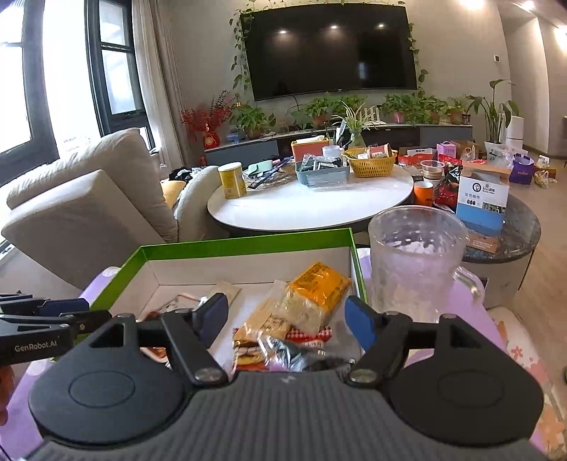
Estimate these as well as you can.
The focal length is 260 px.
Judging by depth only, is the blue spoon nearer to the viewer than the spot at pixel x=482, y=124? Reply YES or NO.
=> I'd need a view that shows the blue spoon, and this one doesn't.
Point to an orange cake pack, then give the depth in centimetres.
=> x=319, y=287, 23.0 centimetres
